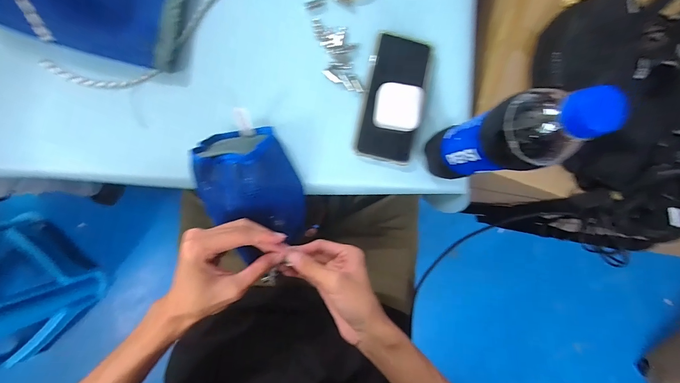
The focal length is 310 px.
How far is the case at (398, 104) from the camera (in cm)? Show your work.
Edges: (374, 103), (422, 111)
Actual size parallel to the image plane ≈ 6.2 cm
Apparent size = sqrt((422 - 374)^2 + (111 - 103)^2) = 49 px
Depth = focal length * actual size / apparent size = 310 * 6.2 / 49 = 39.2 cm
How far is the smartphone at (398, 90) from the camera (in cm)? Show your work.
Edges: (409, 38), (381, 159)
Actual size parallel to the image plane ≈ 16.1 cm
Apparent size = sqrt((409 - 381)^2 + (159 - 38)^2) = 124 px
Depth = focal length * actual size / apparent size = 310 * 16.1 / 124 = 40.2 cm
